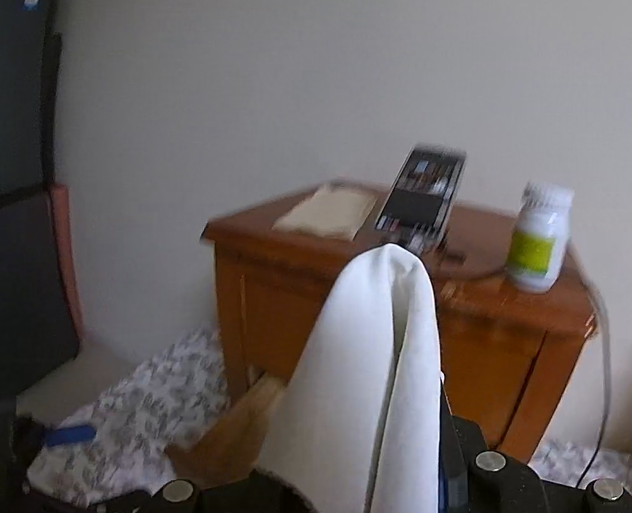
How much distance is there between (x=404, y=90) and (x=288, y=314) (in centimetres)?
49.4

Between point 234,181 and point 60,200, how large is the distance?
102.1 cm

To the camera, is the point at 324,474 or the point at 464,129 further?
the point at 464,129

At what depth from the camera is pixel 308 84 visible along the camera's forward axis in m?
0.793

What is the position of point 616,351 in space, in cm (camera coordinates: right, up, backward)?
(62.1, -19.4, -61.4)

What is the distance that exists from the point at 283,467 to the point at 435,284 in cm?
31.1

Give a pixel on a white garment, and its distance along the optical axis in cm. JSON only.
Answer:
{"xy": [381, 395], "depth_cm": 8.0}

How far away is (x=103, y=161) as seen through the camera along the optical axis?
1.233 meters

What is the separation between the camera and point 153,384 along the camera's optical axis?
2.895 ft

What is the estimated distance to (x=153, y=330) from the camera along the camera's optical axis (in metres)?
1.368

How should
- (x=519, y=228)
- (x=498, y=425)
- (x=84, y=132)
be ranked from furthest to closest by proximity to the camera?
(x=84, y=132)
(x=498, y=425)
(x=519, y=228)

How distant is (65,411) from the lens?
1265mm

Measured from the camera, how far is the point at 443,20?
24.39 inches

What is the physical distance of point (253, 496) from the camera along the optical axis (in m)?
0.068

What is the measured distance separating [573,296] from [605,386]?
0.527m

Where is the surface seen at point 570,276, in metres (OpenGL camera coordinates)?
(0.290, -0.019, -0.377)

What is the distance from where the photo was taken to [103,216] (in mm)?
1324

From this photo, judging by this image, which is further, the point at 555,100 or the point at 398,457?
the point at 555,100
